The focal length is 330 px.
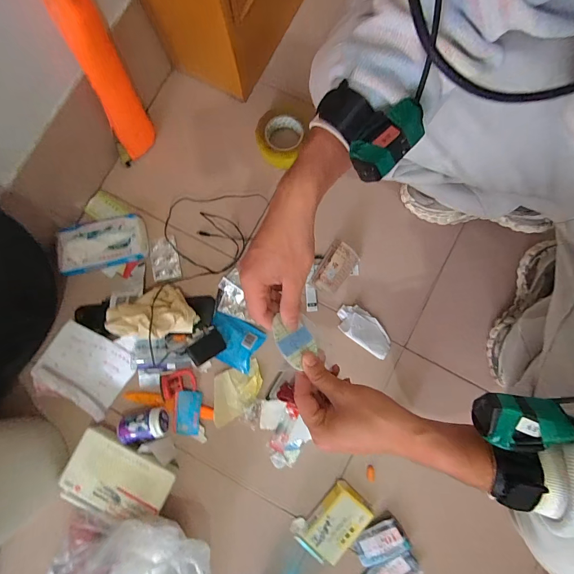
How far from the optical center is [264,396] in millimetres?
666

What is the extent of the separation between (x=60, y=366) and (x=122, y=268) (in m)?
0.219

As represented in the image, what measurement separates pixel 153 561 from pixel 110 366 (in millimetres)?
337

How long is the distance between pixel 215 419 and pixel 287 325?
39.1 cm

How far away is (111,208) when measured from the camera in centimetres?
71.8

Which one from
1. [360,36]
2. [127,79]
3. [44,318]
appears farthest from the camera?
[44,318]

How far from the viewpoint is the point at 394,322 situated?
2.236 ft

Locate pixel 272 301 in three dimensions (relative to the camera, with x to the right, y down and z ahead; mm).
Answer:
(-17, 17, 385)

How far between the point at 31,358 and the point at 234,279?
1.437 ft

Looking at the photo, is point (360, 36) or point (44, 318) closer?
point (360, 36)

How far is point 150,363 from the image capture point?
635 millimetres

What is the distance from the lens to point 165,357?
63.9cm

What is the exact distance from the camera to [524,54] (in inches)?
12.13

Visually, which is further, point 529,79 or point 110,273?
point 110,273

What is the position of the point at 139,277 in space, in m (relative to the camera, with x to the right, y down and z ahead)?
(-0.315, -0.021, 0.711)

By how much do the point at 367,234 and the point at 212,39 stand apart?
18.61 inches

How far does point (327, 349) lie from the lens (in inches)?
27.46

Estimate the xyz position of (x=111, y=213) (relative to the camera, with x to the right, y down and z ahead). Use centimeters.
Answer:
(-37.7, -15.8, 71.7)

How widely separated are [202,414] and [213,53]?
2.325ft

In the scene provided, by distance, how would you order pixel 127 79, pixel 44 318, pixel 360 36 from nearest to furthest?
pixel 360 36 → pixel 127 79 → pixel 44 318

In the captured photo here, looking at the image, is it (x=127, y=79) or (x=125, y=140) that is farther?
(x=125, y=140)

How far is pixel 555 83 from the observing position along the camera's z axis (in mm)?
317

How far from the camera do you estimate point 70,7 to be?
0.470 meters
